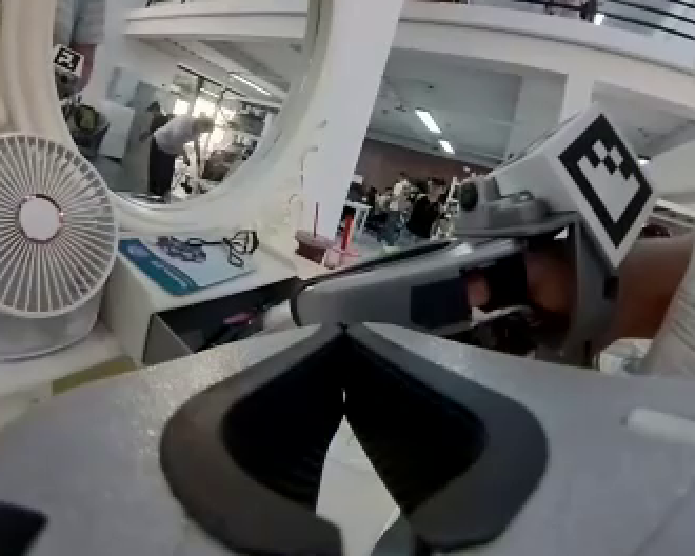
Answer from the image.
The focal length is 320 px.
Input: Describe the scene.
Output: A white round fan stands at the left of a white tabletop, in front of a mirror with a pale frame. Beside it is a white box-like unit with a blue and white packet and a thin black item on top, and a grey hand-held device with a black and white square marker reaches in from the right. People and ceiling lights are visible in a large room behind.
Input: what is distance of the spot at (247, 319) to the camera
Reply in plain English.
Output: Roughly 0.403 meters.
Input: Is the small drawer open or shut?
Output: Open.
Input: Between the spot at (495, 199) and the spot at (441, 180), what's closest to the camera? Reply in plain English.
Output: That would be the spot at (495, 199).
Input: From where this photo was taken, how far away is the box at (142, 312)? Reply in plain English.
Output: I'd say 0.274 meters.
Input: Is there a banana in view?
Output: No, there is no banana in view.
